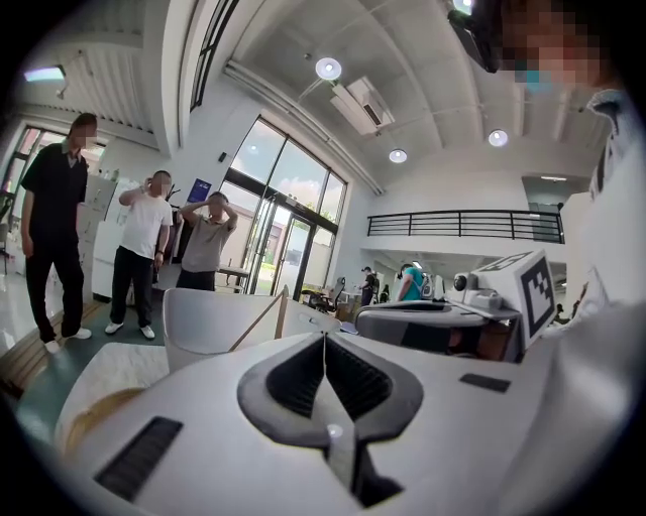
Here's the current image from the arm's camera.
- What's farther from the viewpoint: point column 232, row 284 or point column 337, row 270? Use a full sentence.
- Of point column 232, row 284 and point column 337, row 270, the one sitting further away is point column 337, row 270.
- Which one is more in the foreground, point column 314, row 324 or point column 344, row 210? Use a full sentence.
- Of point column 314, row 324 and point column 344, row 210, nearest the camera position is point column 314, row 324.
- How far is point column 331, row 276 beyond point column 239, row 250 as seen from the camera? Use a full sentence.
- The range offset of point column 331, row 276 beyond point column 239, row 250 is 1.67 m.
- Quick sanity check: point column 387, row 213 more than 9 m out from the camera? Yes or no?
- no
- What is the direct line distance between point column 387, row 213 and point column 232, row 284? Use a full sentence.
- The vector from point column 387, row 213 to point column 232, row 284 has a length of 5.33 m.
